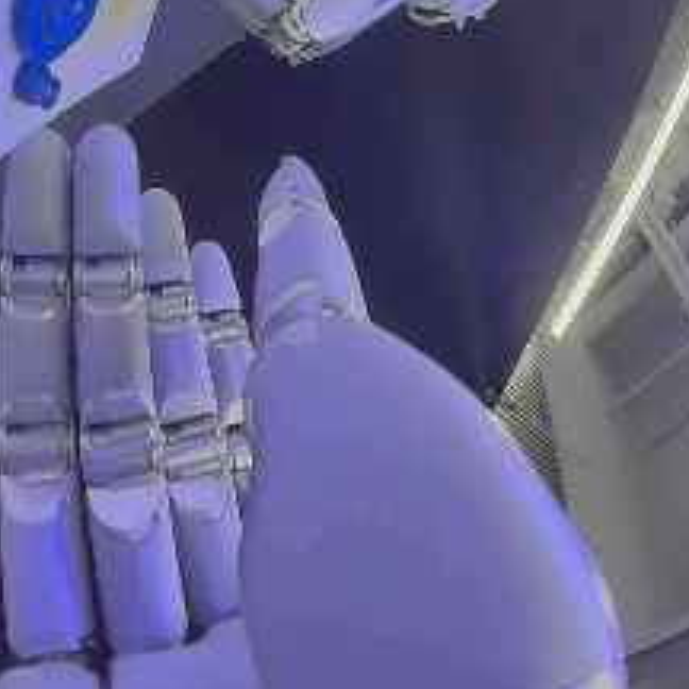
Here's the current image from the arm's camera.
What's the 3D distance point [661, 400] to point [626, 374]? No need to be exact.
Approx. 28 centimeters.
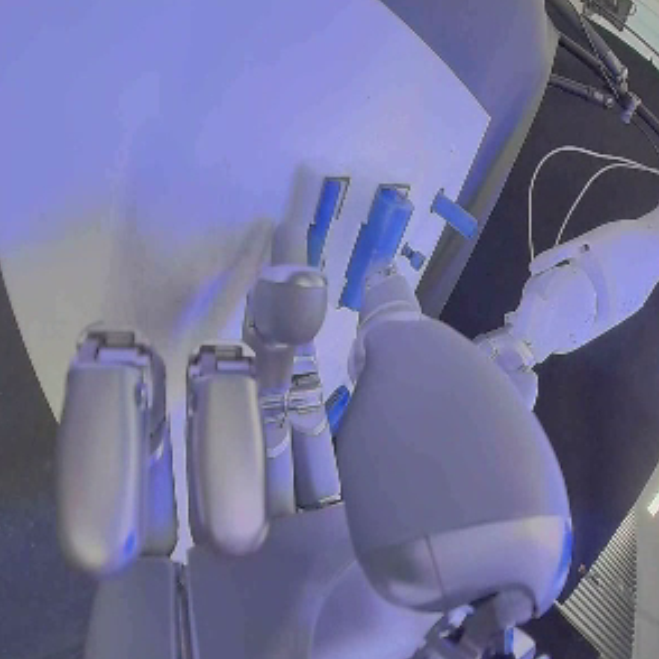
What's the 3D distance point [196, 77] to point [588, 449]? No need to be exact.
Approx. 119 centimeters.
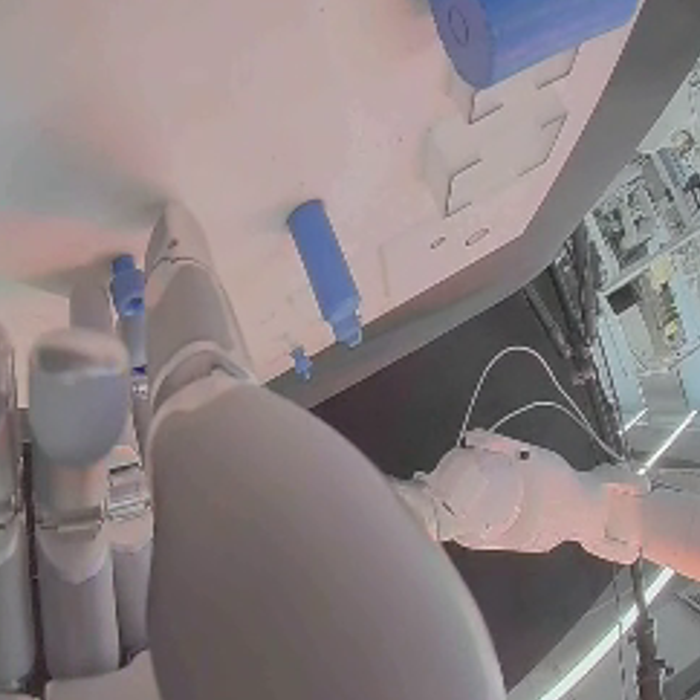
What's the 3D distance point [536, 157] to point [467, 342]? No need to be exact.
Approx. 65 centimeters.
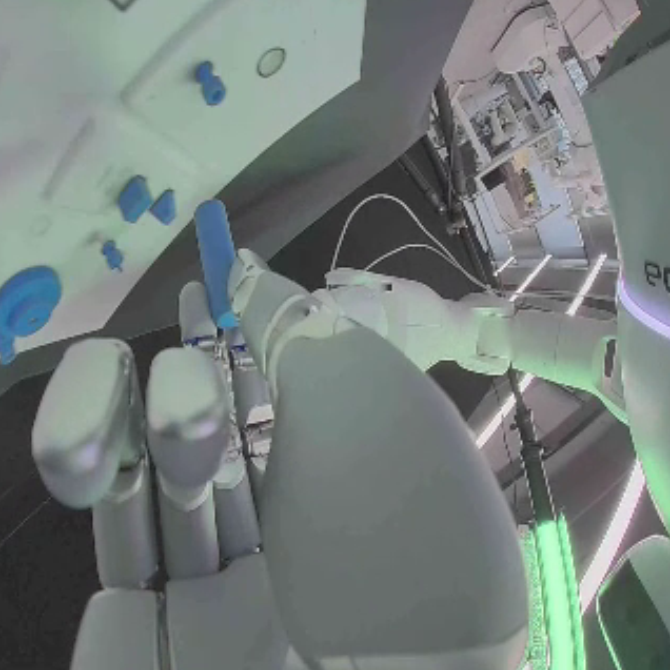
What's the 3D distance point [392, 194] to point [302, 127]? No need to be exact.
Approx. 48 centimeters.
